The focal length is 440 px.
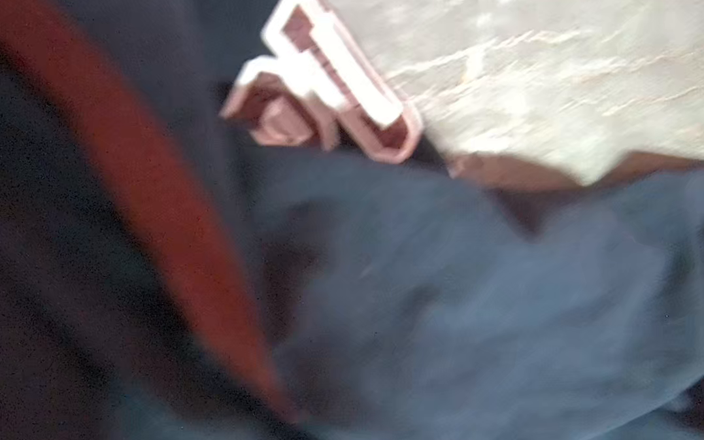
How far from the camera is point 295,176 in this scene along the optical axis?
128 millimetres

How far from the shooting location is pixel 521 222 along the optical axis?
16.0 centimetres

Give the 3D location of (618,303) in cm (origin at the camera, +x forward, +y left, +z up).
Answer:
(17.8, -9.7, -3.0)

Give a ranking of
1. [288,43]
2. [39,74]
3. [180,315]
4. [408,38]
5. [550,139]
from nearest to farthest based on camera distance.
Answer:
[39,74], [180,315], [288,43], [408,38], [550,139]

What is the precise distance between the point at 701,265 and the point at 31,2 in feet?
0.833

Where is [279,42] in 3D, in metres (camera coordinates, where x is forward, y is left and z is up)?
(0.133, 0.022, 0.048)

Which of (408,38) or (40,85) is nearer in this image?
(40,85)

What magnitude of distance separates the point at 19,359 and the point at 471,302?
0.124 meters

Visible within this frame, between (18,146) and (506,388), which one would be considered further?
(506,388)

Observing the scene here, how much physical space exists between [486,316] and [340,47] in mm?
90

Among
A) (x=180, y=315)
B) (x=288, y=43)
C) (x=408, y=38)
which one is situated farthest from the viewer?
(x=408, y=38)

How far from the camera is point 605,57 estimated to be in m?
0.206

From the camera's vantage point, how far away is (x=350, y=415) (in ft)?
0.398

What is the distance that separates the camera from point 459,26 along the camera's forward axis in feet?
0.548

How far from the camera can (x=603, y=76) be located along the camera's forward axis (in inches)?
8.12

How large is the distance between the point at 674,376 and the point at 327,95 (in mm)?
164

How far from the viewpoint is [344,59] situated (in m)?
0.143

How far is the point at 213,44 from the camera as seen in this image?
124 millimetres

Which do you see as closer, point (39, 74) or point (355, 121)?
point (39, 74)

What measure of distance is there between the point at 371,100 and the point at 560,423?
4.68 inches

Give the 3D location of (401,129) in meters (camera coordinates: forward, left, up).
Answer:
(0.154, -0.015, 0.027)

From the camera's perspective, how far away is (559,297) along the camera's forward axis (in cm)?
16.2

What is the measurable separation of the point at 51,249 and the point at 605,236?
18.4cm
